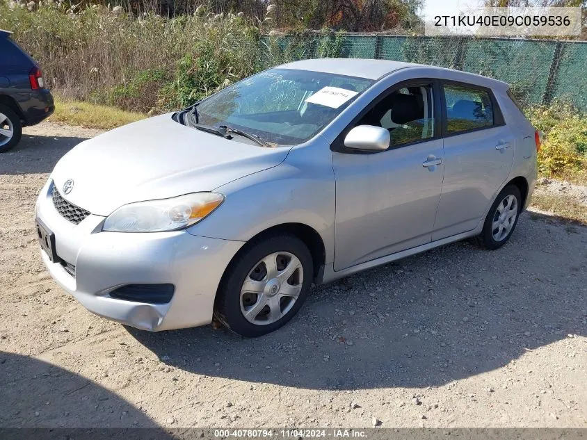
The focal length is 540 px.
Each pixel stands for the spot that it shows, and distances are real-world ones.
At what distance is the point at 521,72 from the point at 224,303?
9.65 metres

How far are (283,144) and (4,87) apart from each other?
18.6 feet

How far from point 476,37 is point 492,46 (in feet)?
1.32

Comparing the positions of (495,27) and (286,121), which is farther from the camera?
(495,27)

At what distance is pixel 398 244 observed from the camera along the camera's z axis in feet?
13.7

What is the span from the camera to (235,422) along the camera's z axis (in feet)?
9.25

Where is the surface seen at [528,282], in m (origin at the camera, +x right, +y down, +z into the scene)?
(2.06, 0.55, 4.73)

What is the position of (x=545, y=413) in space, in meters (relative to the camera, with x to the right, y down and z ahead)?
(1.44, 1.11, 3.10)

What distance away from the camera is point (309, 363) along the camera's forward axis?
10.9ft

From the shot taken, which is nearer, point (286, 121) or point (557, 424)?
point (557, 424)

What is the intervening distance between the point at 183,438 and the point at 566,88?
10283 millimetres

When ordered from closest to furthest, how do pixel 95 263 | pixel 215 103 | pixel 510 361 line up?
pixel 95 263
pixel 510 361
pixel 215 103

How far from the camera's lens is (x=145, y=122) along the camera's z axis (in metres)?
4.32

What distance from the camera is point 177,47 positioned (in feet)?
40.5

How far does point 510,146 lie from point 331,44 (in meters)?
7.79

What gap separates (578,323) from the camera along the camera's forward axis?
4.12 m

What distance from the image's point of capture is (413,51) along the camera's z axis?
37.6 feet

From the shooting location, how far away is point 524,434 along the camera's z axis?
9.56 ft

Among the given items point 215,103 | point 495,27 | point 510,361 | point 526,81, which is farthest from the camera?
point 495,27

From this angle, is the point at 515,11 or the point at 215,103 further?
the point at 515,11

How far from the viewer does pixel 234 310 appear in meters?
3.26

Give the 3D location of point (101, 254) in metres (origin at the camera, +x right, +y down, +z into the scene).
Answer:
(-1.04, 0.19, 2.94)

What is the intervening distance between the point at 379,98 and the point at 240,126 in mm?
1037
